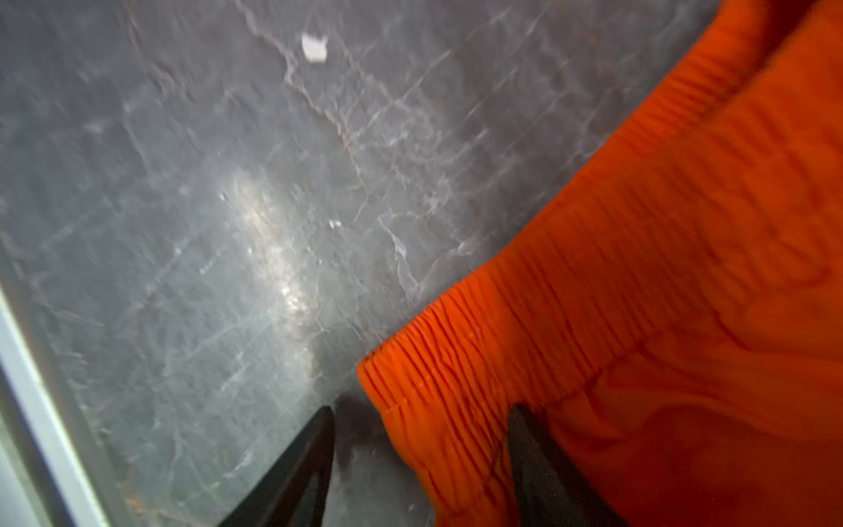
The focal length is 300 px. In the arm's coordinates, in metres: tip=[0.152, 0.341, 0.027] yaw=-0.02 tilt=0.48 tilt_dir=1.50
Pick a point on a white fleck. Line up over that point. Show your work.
White fleck: at (314, 47)
Spot straight below the gripper: (413, 424)
Offset right in the image ≈ -0.031 m
Offset up in the image ≈ 0.111 m
Image right, in the arm's axes = (cos(yaw), sin(yaw)) = (cos(-0.02), sin(-0.02)) = (1.000, -0.020)
Image up, in the arm's axes = (-sin(yaw), cos(yaw)) = (0.020, 1.000)
Move = offset right × image right + offset up × image up = -0.031 × (1.000, -0.020) + 0.111 × (0.020, 1.000) = (-0.029, 0.112) m
Target = tip + move = (0.152, 0.341) + (-0.029, 0.112) = (0.123, 0.453) m
Length of the move = √((-0.029)² + 0.112²) = 0.116 m
Lined up before the move (within 0.02 m)? 0.116 ≥ 0.02, so no
